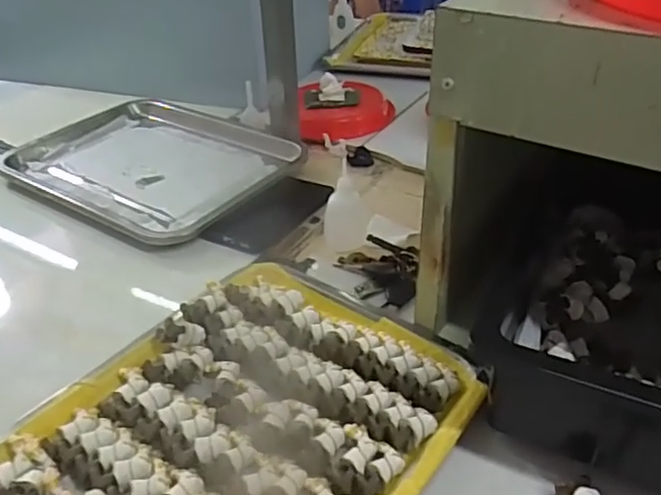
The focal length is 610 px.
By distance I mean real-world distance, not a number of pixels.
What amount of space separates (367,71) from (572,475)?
84.4cm

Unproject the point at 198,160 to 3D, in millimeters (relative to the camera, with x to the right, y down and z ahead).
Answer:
(-178, -117, 818)

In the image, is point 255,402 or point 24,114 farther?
point 24,114

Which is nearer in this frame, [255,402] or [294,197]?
[255,402]

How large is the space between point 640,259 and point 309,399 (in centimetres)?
34.8

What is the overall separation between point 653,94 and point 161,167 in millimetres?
623

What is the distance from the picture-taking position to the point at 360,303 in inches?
22.02

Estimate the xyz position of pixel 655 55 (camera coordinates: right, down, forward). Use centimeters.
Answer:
(16.8, -10.0, 31.4)

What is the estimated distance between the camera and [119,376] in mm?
482

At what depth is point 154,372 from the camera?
0.48 metres

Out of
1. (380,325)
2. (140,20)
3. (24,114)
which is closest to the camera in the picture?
(380,325)

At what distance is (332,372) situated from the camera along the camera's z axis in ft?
1.55

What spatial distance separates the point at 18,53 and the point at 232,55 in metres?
0.41

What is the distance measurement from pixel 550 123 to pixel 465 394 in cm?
21.0

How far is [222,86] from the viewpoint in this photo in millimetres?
1293

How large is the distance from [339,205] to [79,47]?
84.7cm

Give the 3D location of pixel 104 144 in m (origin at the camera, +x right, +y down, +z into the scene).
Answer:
(-0.325, -0.148, 0.870)

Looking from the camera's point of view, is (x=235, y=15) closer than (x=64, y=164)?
No

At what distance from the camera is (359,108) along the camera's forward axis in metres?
0.92

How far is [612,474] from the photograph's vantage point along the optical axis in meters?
0.40

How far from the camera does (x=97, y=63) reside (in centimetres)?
123.7

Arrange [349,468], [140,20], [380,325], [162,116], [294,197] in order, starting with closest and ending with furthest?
[349,468] < [380,325] < [294,197] < [162,116] < [140,20]

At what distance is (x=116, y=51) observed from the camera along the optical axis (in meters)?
1.24
